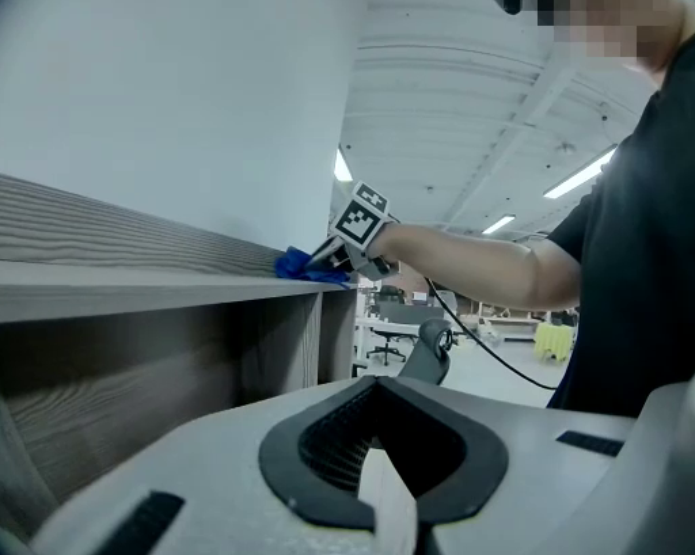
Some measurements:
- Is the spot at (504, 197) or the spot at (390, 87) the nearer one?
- The spot at (390, 87)
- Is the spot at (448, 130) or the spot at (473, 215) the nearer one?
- The spot at (448, 130)
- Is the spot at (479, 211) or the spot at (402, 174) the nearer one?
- The spot at (402, 174)
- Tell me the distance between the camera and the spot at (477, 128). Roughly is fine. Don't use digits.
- One hundred fifty-seven centimetres
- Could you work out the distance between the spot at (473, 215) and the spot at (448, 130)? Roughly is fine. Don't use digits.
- Two hundred sixty-four centimetres
